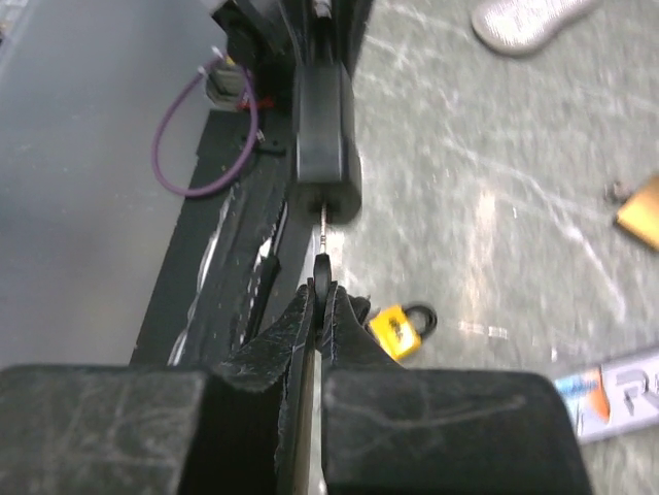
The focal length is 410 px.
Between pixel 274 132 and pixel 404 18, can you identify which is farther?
pixel 404 18

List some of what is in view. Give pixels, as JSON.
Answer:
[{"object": "key", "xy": [323, 235]}]

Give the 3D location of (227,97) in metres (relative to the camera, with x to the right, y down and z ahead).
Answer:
(-0.137, -0.184, 0.503)

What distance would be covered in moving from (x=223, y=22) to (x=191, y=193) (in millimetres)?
184

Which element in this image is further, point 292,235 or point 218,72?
point 218,72

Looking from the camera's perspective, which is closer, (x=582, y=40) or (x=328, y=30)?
(x=328, y=30)

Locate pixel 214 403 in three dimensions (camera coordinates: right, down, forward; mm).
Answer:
(-12, 15, 38)

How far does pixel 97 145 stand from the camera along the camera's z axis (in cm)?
51.7

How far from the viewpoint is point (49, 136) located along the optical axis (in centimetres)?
53.4

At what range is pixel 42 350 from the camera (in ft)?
1.456

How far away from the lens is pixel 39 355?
44.2 cm

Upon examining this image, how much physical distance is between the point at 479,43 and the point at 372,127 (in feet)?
0.548

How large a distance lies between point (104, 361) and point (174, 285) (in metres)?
0.108

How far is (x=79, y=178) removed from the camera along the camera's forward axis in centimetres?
50.5

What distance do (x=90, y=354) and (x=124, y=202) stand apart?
0.580ft

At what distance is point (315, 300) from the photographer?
0.411 ft

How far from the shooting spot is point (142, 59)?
1.801 ft

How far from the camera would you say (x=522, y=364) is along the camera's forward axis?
0.372 metres
